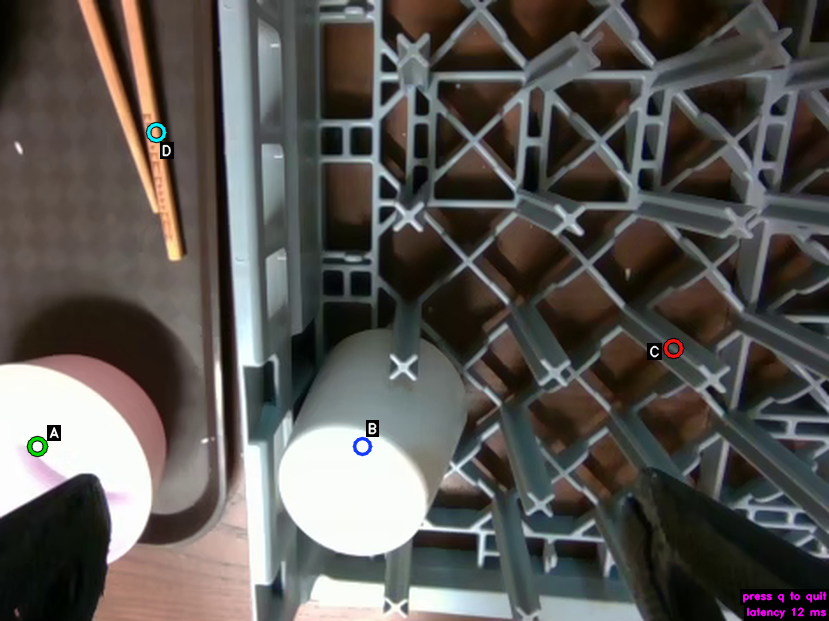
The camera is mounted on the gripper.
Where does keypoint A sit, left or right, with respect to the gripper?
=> Left, judging by the image.
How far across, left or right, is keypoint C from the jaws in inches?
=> For keypoint C: 5.1 inches to the right.
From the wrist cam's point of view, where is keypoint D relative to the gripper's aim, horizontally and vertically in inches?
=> The move is 3.9 inches to the left and 1.4 inches up.
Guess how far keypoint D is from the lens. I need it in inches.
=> The depth is 10.8 inches.
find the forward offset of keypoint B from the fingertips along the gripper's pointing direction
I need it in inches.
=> 3.9 inches.
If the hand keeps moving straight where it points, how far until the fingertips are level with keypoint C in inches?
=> Keypoint C is 5.4 inches ahead.
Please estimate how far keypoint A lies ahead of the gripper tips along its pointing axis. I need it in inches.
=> It's 7.7 inches.
